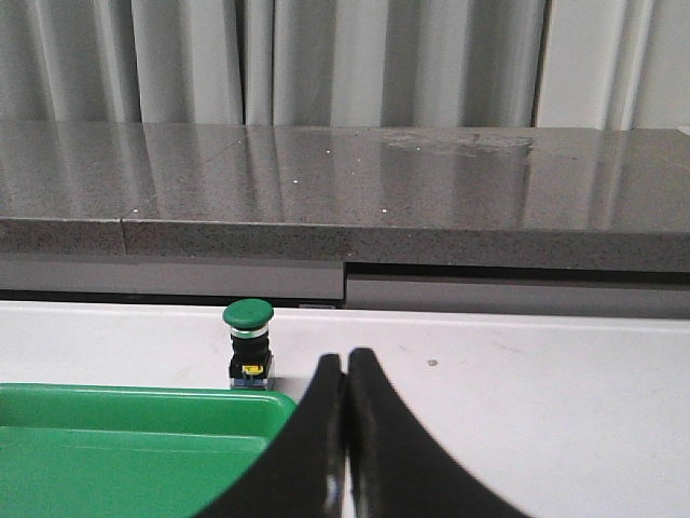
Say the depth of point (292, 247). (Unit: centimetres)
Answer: Roughly 53.4 cm.
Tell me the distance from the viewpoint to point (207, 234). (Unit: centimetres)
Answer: About 53.6 cm.
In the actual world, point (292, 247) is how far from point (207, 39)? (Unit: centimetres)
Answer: Around 70.9 cm.
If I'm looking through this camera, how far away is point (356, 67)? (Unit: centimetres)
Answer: The camera is 109.5 cm from point (356, 67).
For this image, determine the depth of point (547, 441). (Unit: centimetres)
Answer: Depth: 38.4 cm.
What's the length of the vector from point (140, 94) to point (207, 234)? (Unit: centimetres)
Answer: Roughly 71.7 cm.
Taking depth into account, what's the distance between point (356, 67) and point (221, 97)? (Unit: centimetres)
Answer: It comes to 28.6 cm.
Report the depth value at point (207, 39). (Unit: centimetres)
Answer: About 106.7 cm from the camera.
